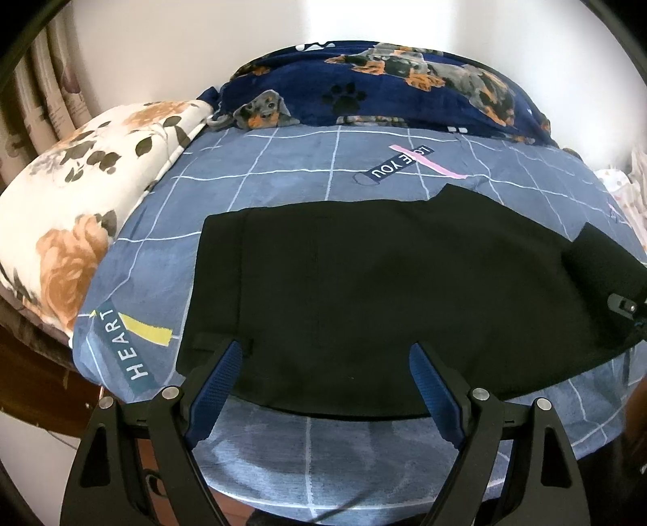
Is the blue checked bed sheet @ (282,186) or is the surface at (276,220) the farther one from the camera? -> blue checked bed sheet @ (282,186)
The dark blue dog-print blanket @ (396,85) closer than the surface at (208,290)? -> no
Could you check which is nearer to the camera, the surface at (224,119) or the surface at (253,458)? -> surface at (253,458)
Depth to the surface at (354,483), please. Use cm. Digits only. -> 12.3
Would the surface at (395,372) be more than 7.1 cm from the camera in this shot? -> yes
What depth does the camera see the surface at (508,141) at, in cm? Digits only. -> 37.3
